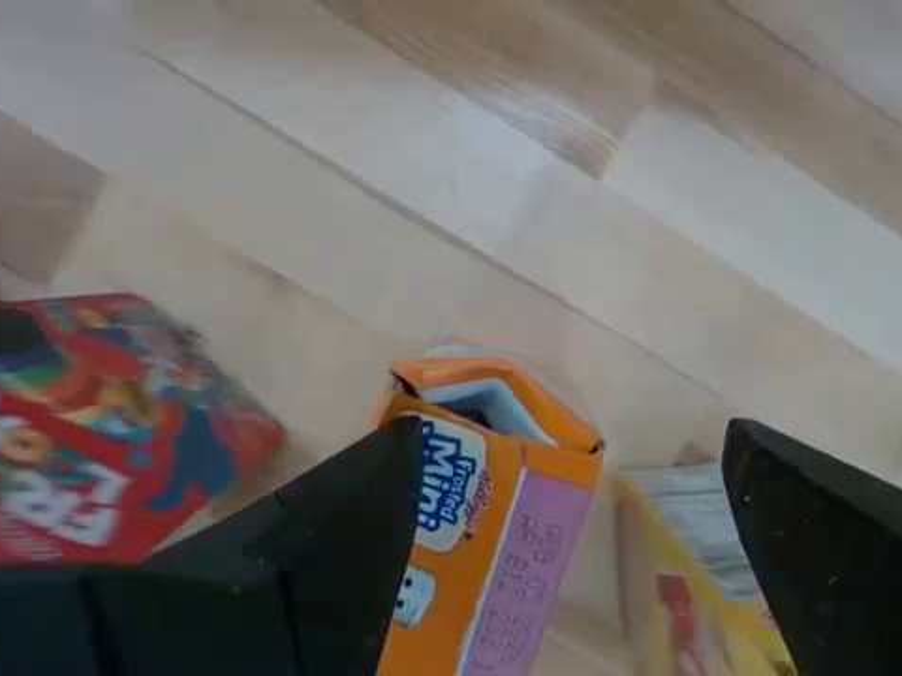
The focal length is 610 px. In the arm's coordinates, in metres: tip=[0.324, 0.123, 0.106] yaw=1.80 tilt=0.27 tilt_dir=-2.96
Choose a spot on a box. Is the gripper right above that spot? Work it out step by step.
Box: at (85, 425)
Where the gripper would land: (544, 362)
Gap right in the image ≈ -0.111 m
Gap up in the image ≈ -0.003 m
Image right, in the arm's axes = (cos(yaw), sin(yaw)) = (cos(1.80), sin(1.80)) = (-0.227, 0.974)
Image up, in the arm's axes = (-sin(yaw), cos(yaw)) = (-0.974, -0.227)
Move = gap right × image right + gap up × image up = -0.111 × (-0.227, 0.974) + (-0.003) × (-0.974, -0.227) = (0.028, -0.107) m
New position = tip + move = (0.324, 0.123) + (0.028, -0.107) = (0.352, 0.016) m
Length of the move = √(0.028² + (-0.107)²) = 0.111 m
Lined up (within 0.02 m)? 0.111 ≥ 0.02, so no
